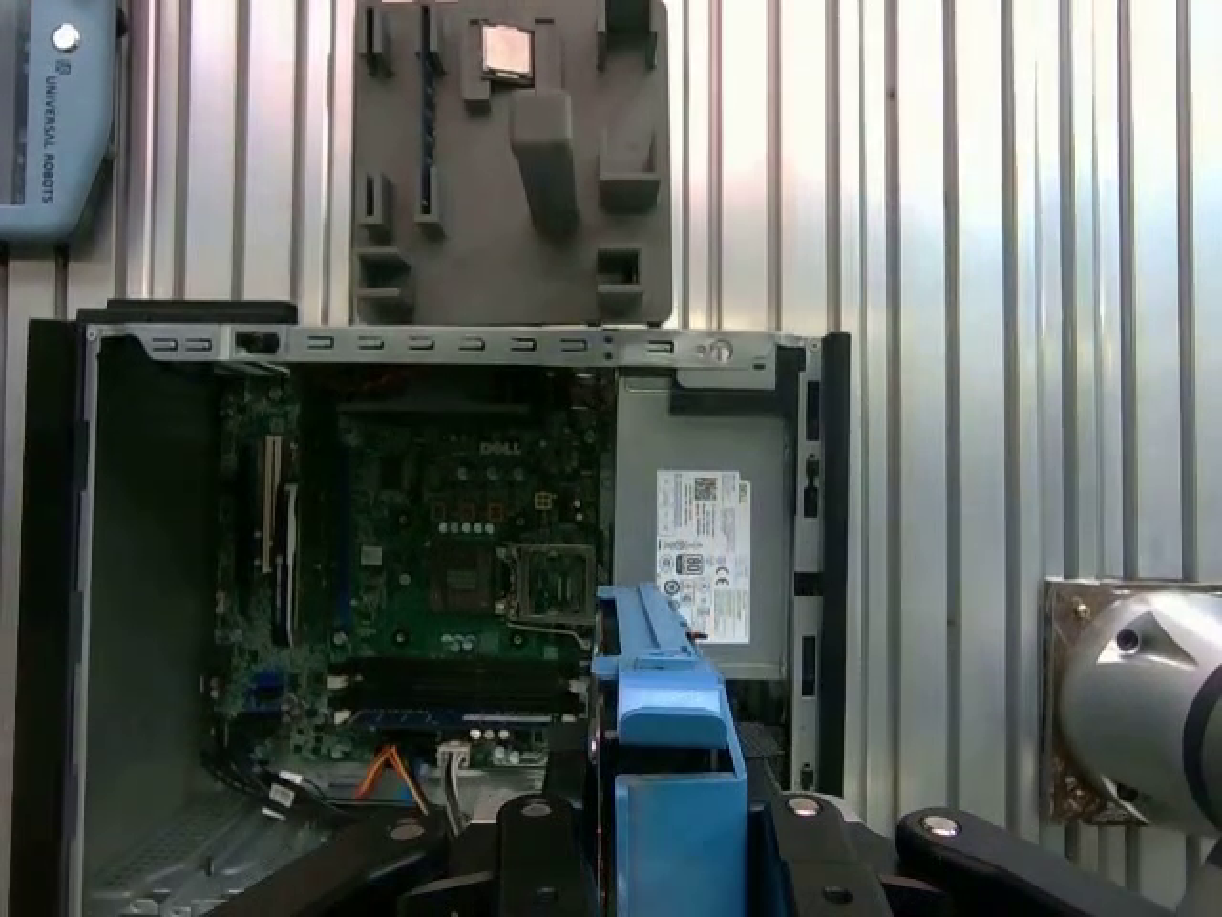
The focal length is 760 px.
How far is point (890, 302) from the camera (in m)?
0.51
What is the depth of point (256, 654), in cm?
47.8
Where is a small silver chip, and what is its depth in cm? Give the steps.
Pixel: (506, 42)
Edges: (484, 53), (531, 53)
Apparent size = 531 - 484 = 47 px
Real size: about 3.1 cm
Distance = focal length * real size / apparent size = 760 * 3.1 / 47 = 50.1 cm
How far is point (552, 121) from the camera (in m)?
0.36
